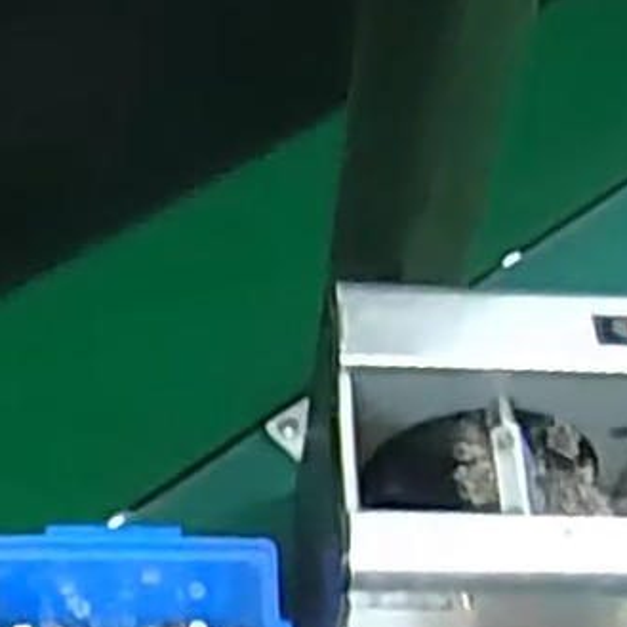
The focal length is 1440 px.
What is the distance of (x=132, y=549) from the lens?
1.735ft

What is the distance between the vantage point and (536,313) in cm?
51.2

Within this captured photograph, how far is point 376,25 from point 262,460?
221mm

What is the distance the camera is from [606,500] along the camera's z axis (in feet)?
1.829

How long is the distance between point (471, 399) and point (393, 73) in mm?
118

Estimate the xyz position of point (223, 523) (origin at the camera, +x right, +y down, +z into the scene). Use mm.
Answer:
(-40, 93, 631)

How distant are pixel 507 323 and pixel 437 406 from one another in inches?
1.62

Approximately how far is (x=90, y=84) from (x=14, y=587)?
0.603 metres

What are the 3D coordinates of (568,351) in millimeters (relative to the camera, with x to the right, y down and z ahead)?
(89, 13, 502)

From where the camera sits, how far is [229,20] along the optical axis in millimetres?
1059

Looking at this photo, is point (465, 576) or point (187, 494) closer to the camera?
point (465, 576)

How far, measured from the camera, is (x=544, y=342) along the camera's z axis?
0.503m

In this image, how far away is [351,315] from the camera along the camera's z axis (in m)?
0.502

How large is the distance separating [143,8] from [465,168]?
59.2cm

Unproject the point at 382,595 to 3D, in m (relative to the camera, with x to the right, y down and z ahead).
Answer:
(0.022, 0.089, 0.450)

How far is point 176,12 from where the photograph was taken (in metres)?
1.066

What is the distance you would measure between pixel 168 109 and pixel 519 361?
2.133 ft

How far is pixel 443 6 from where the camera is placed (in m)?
0.471

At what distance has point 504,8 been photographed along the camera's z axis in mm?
485
